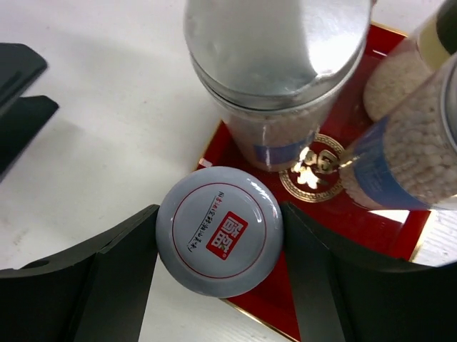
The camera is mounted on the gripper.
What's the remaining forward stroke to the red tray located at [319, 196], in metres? 0.046 m
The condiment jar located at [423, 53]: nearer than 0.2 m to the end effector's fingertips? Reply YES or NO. YES
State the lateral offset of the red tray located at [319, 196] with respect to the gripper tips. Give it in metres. Right: 0.076 m
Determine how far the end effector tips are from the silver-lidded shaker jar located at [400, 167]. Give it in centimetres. 8.7 cm
